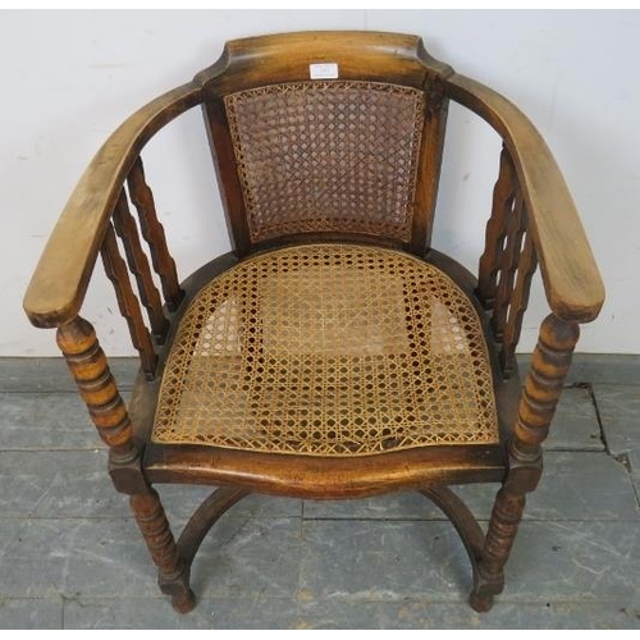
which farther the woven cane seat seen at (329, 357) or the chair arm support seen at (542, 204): the woven cane seat
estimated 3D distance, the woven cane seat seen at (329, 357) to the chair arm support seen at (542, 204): 36 cm
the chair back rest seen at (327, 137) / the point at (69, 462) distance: 71 cm
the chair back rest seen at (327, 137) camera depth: 146 cm
